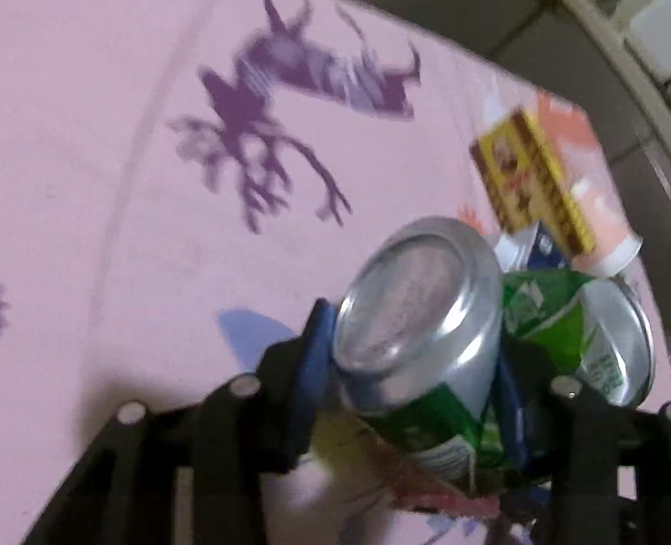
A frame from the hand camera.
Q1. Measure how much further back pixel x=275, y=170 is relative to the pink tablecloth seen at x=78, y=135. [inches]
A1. 1.9 in

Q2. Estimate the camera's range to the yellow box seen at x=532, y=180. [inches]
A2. 9.8 in

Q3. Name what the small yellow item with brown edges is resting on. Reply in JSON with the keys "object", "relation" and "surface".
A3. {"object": "yellow box", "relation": "on", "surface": "pink tablecloth"}

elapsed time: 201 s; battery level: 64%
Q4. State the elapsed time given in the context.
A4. 201 s

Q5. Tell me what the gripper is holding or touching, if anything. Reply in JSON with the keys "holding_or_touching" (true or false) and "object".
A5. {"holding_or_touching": true, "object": "crushed green and silver can"}

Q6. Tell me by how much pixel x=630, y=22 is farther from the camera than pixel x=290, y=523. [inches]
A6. 25.1 in

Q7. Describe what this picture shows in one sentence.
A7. A black gripper holds a crushed green and silver can over a pink cloth printed with a purple deer, with another green can, a yellow box and other small items nearby.

